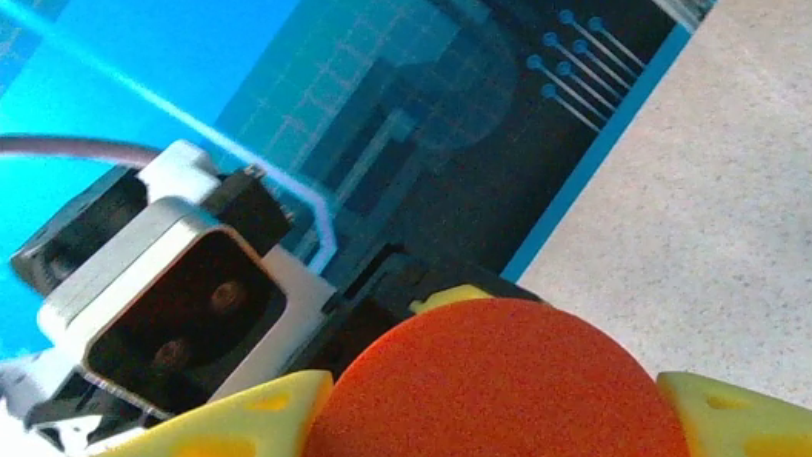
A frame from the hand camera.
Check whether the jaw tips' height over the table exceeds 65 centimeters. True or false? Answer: False
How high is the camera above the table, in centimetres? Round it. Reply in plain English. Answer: The camera is 33 centimeters above the table.
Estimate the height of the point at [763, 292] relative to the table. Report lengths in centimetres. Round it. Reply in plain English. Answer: Relative to the table, the height of the point at [763, 292] is 0 centimeters.
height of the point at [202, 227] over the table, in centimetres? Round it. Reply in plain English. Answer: The point at [202, 227] is 33 centimeters above the table.
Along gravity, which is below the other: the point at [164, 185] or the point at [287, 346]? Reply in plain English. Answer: The one that's lower is the point at [287, 346].
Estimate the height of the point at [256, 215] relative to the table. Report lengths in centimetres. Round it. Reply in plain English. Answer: Measured up from the table, the point at [256, 215] is at 32 centimeters.
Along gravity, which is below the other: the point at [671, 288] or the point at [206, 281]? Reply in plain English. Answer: The one that's lower is the point at [671, 288].
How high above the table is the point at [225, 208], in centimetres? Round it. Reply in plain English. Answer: Measured up from the table, the point at [225, 208] is at 33 centimeters.
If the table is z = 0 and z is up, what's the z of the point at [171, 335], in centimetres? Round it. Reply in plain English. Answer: Measured up from the table, the point at [171, 335] is at 32 centimeters.
